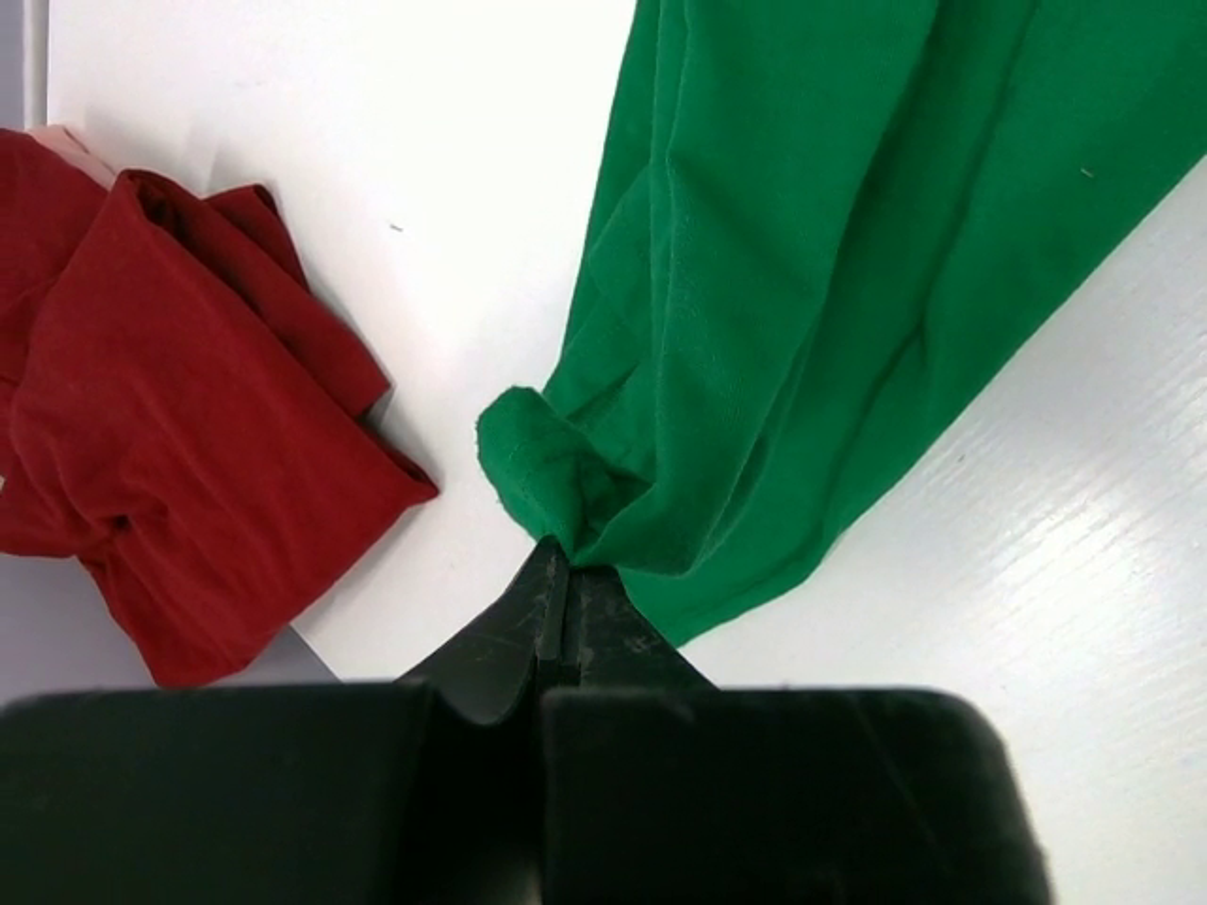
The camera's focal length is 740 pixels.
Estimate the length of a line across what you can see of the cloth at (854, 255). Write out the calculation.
Real size: about 14.1 cm
Opposite edges: (629, 44), (988, 381)
Apparent size = sqrt((988 - 629)^2 + (381 - 44)^2) = 492 px
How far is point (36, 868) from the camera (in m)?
0.03
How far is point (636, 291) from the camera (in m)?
0.24
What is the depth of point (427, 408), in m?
0.33
